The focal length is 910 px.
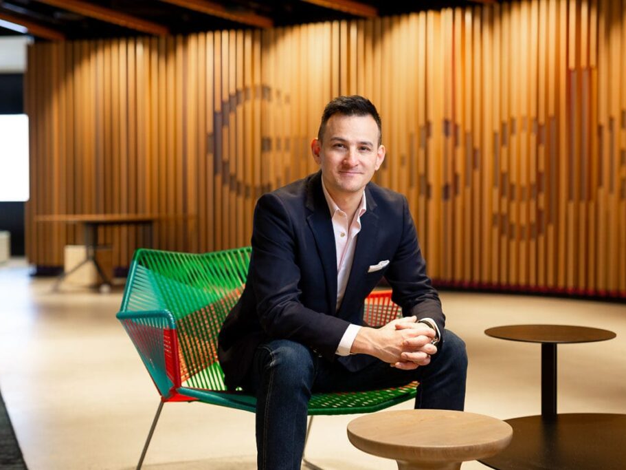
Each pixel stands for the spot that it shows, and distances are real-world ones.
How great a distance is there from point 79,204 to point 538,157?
5694mm

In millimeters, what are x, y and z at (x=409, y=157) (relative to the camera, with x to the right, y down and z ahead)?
(1033, -828, 9726)

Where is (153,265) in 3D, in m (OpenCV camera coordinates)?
(-0.60, 0.12, 3.46)

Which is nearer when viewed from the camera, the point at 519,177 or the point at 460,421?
the point at 460,421

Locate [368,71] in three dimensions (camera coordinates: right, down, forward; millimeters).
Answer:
(604, -1775, 9898)

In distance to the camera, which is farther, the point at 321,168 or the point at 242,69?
the point at 242,69

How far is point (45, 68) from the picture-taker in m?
11.5

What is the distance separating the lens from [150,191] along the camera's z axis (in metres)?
11.1

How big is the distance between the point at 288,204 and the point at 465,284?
23.5ft

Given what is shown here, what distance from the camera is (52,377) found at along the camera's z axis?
5.10m

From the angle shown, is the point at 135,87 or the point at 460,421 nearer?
the point at 460,421

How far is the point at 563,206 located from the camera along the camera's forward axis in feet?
28.9

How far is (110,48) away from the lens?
36.7ft

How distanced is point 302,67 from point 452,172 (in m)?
2.15

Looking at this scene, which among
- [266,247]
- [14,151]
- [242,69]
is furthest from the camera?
[14,151]

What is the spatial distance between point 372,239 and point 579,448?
83cm

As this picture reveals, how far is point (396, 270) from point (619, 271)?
244 inches

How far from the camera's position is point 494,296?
29.7 feet

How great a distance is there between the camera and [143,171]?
36.2 ft

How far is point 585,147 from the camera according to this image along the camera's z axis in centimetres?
862

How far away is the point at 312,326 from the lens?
2.44 meters

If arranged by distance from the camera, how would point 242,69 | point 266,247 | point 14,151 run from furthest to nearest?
point 14,151 → point 242,69 → point 266,247

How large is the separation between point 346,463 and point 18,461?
1.23 m
